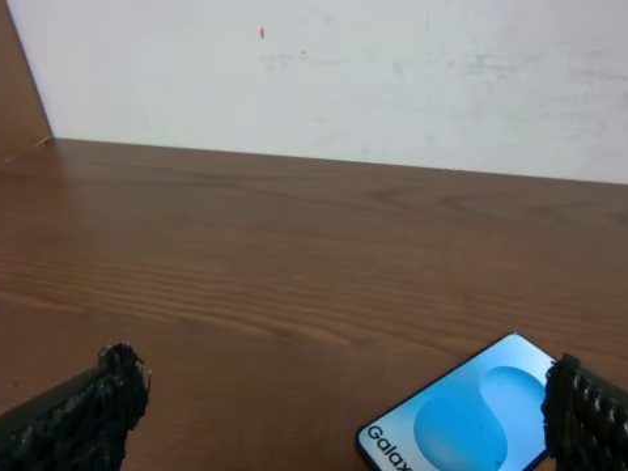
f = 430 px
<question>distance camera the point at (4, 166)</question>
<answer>60.6 cm.</answer>
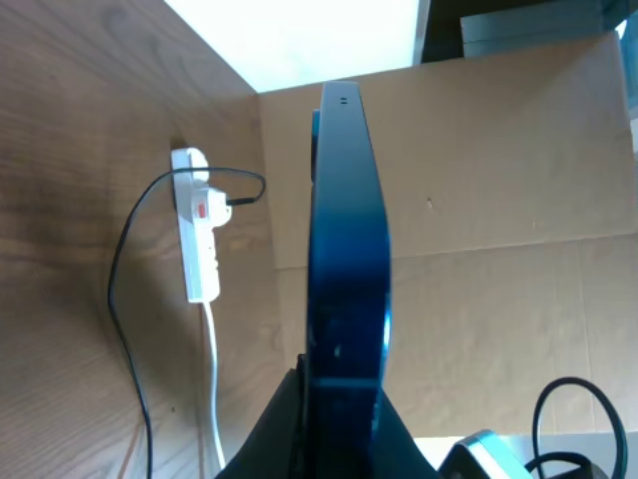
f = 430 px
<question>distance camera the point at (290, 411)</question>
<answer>7.5 cm.</answer>
